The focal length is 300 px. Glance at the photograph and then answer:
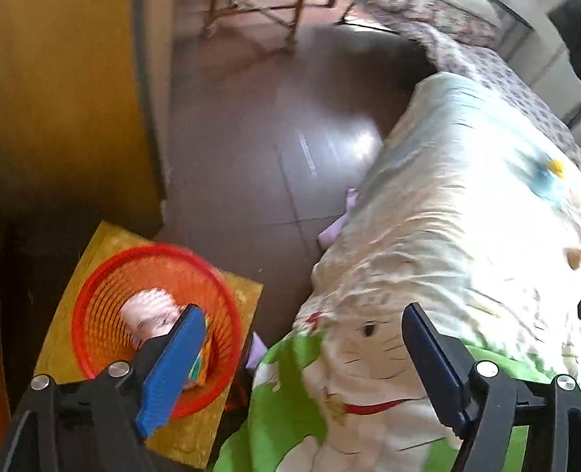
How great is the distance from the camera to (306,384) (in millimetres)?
293

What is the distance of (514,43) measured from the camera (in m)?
1.297

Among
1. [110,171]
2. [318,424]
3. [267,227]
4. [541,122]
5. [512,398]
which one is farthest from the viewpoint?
[541,122]

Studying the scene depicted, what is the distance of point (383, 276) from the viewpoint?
0.888ft

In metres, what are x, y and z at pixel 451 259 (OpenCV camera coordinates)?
(0.137, 0.021, 0.233)

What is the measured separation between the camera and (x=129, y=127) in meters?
0.438

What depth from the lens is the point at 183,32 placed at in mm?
1184

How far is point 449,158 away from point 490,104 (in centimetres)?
22.9

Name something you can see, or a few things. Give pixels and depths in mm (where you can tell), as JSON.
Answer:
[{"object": "paper cup", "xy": [150, 316], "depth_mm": 390}, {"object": "blanket", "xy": [343, 449], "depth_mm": 203}, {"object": "yellow mat", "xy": [239, 292]}, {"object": "colourful wrapper", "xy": [199, 366]}]

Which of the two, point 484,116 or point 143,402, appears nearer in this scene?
point 143,402

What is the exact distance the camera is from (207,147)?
35.05 inches

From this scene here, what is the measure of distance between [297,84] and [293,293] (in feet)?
2.793

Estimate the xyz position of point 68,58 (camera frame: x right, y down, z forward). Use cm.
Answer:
(-31.3, -24.1, 28.3)

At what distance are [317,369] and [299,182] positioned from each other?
2.189 feet

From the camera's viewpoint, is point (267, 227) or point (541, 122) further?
point (541, 122)

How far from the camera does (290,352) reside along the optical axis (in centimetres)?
39.3

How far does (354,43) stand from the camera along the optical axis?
1430mm

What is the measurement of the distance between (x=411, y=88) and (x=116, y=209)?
140.4 cm
